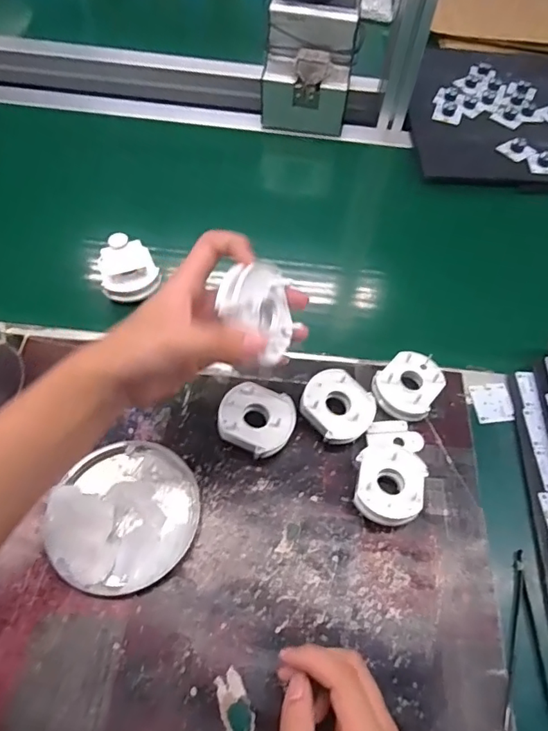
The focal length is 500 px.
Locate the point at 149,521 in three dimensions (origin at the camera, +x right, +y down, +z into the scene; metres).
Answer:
(-0.111, 0.140, 0.451)

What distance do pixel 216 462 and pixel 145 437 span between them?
7.5 cm

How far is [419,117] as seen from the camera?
0.77 metres

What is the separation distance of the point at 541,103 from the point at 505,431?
2.024ft

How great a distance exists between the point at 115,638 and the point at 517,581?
0.34 metres

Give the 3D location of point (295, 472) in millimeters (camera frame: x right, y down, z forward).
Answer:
(21, 103, 480)

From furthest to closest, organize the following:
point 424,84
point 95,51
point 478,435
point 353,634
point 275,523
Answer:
point 95,51
point 424,84
point 478,435
point 275,523
point 353,634

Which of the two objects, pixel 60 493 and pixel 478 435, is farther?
pixel 478 435

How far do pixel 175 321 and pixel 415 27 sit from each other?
586 millimetres

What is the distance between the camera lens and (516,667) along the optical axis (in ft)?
1.31

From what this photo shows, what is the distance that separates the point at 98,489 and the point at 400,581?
0.28 metres

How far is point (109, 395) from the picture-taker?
13.76 inches

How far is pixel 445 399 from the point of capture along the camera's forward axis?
20.62 inches

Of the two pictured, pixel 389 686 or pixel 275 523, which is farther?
pixel 275 523

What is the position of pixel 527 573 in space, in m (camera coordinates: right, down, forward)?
(0.226, 0.185, 0.435)

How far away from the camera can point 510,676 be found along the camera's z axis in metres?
0.40

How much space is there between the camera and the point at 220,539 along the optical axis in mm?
444

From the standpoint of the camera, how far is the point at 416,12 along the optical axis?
0.64 metres

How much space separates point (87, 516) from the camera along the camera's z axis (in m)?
0.44

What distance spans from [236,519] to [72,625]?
152 millimetres

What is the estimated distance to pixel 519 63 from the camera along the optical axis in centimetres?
87.8

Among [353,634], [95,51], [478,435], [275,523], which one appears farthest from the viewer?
[95,51]
